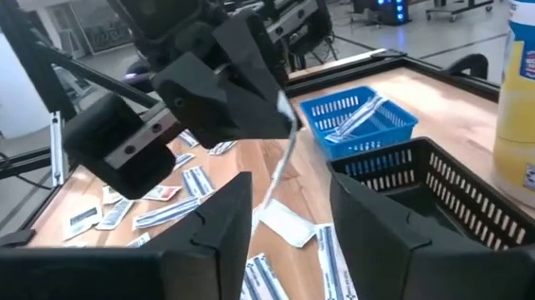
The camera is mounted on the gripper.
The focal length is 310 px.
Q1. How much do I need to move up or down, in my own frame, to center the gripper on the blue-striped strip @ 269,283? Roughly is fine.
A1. 17 cm down

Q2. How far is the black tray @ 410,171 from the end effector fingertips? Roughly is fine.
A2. Approximately 27 cm

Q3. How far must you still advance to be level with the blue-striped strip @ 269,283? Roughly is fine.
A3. Approximately 11 cm

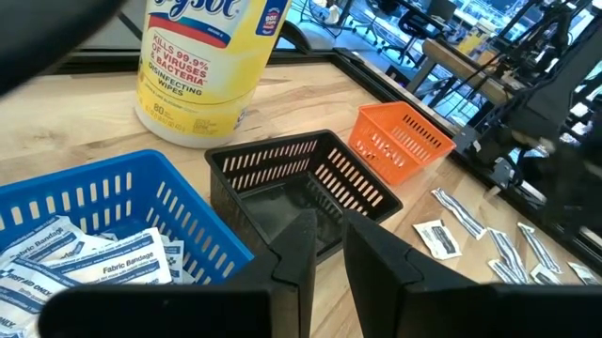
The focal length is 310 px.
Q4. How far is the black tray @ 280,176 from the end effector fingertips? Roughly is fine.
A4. Approximately 21 cm

